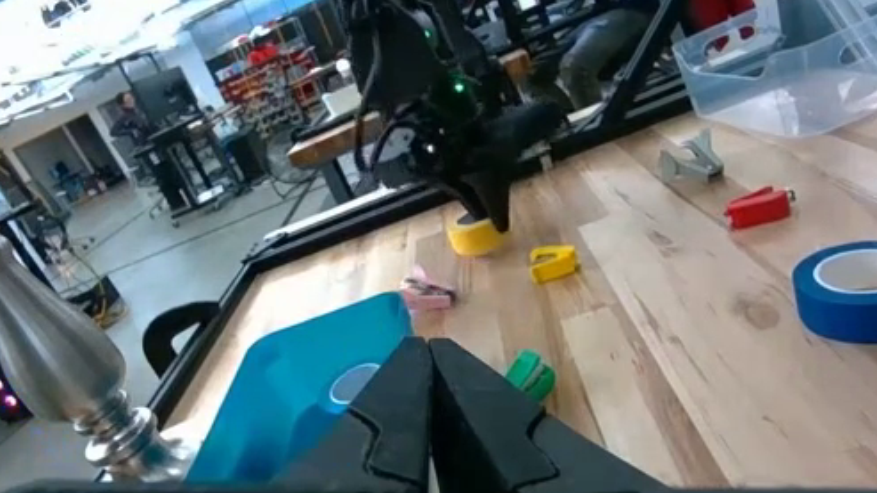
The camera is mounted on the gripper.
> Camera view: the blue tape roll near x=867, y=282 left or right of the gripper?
right
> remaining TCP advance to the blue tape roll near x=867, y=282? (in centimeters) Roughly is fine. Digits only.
19
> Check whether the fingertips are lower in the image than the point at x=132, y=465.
no
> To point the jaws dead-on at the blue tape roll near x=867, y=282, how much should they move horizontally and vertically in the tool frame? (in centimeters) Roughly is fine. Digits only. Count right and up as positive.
25, -5
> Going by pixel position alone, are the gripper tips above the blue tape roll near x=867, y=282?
no
